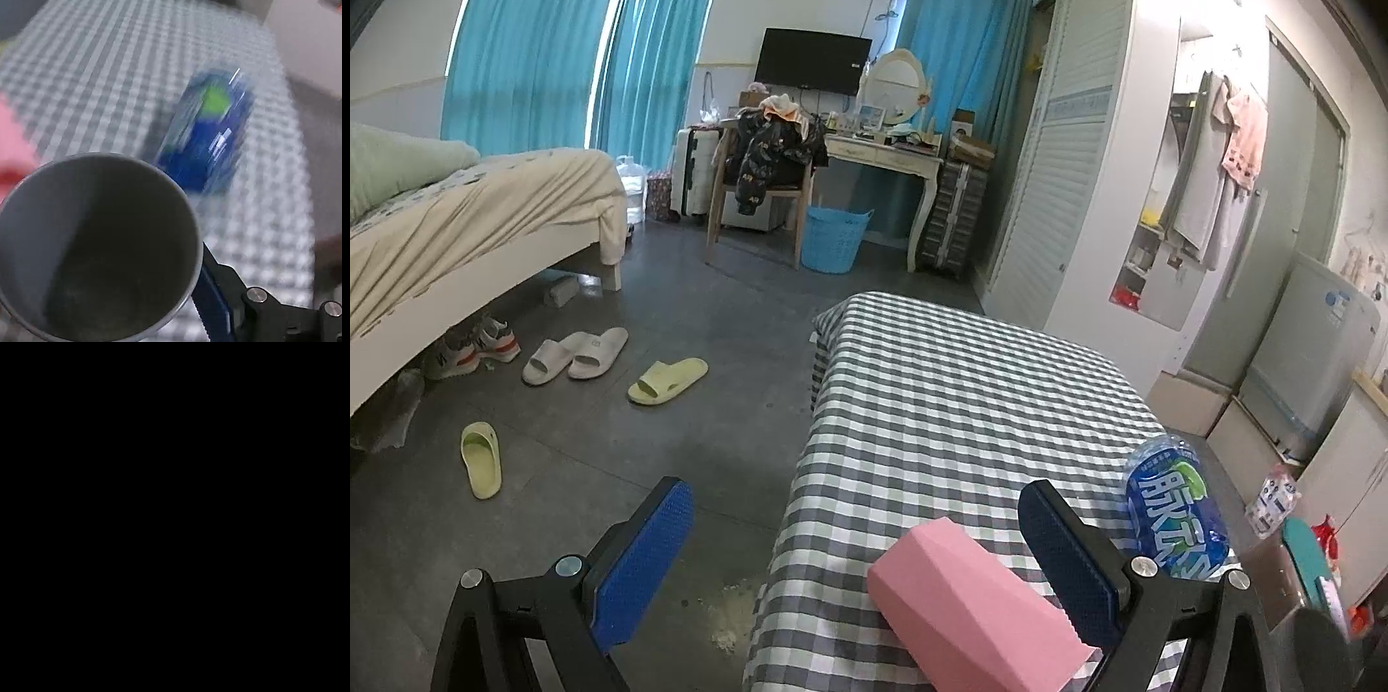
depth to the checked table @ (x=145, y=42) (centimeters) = 38
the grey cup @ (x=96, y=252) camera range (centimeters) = 13
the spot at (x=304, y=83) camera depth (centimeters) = 138
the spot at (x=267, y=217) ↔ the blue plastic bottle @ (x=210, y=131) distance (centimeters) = 11
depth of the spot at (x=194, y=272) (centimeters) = 8
